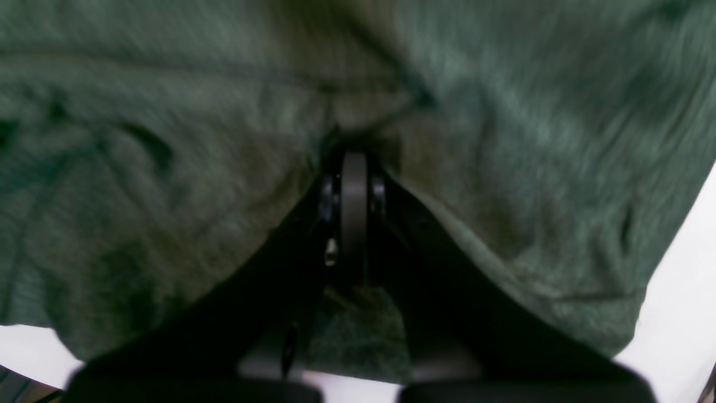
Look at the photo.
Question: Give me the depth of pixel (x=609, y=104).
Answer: 9.6 centimeters

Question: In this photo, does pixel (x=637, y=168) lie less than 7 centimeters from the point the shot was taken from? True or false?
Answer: false

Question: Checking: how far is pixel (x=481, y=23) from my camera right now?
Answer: 8.8 centimeters

